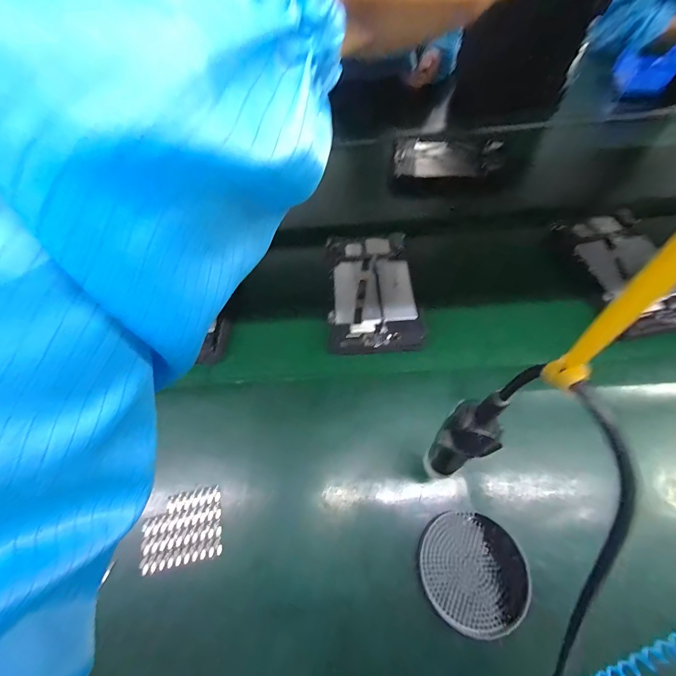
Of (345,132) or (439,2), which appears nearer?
(439,2)

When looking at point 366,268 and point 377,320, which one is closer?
point 377,320

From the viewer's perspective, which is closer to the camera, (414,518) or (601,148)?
(414,518)

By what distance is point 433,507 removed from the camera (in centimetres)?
38.4

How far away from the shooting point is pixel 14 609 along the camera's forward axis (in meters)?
0.10

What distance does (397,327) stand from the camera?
19.29 inches

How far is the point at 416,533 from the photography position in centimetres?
37.2

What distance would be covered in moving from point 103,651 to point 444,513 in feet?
1.31

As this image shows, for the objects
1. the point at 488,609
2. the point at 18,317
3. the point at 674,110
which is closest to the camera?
the point at 18,317

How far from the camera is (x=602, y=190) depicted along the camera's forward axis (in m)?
0.82

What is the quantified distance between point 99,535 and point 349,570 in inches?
12.84

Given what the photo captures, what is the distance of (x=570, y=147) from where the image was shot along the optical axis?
0.83 meters

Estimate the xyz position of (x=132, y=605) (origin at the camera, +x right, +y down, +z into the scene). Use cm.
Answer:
(-23.4, 30.5, 35.4)

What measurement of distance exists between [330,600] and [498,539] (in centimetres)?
20.3

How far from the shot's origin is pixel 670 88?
695 millimetres

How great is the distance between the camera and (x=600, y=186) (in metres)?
0.82

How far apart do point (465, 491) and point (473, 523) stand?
3.5 cm

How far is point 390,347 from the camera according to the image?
1.578 ft

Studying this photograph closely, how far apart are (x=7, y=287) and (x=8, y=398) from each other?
0.101 feet

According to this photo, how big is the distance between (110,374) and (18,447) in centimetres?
2.8

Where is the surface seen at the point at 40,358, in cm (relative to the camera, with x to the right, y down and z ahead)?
(-7.9, 0.5, 8.3)

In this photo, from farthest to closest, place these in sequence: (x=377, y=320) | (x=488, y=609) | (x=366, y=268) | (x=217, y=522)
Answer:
(x=366, y=268), (x=377, y=320), (x=217, y=522), (x=488, y=609)

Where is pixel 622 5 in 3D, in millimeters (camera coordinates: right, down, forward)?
(735, -858, 801)
